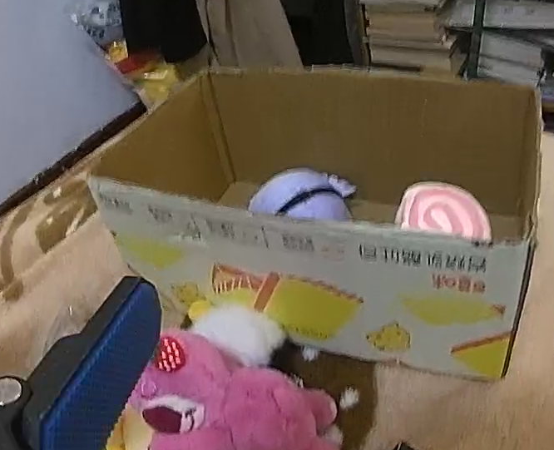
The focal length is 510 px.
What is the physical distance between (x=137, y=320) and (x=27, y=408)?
3.7 centimetres

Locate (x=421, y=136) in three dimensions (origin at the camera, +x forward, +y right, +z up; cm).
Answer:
(33.5, 9.7, 5.9)

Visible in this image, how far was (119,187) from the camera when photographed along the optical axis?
275 millimetres

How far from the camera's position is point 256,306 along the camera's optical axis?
0.297 meters

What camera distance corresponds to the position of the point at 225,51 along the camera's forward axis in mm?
1165

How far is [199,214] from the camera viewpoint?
0.256 m

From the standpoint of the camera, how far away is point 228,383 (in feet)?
0.783

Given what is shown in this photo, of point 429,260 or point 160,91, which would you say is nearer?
point 429,260

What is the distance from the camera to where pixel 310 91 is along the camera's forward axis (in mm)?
350

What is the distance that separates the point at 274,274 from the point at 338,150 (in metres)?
0.142

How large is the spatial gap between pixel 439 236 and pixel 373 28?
968mm

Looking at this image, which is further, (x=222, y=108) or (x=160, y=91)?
(x=160, y=91)

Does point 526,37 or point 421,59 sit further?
point 421,59

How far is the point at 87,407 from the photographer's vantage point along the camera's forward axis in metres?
0.085

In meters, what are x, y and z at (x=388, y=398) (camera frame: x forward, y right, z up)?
(0.276, 0.059, -0.100)

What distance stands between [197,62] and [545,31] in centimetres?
78.4

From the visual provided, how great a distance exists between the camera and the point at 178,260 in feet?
0.979
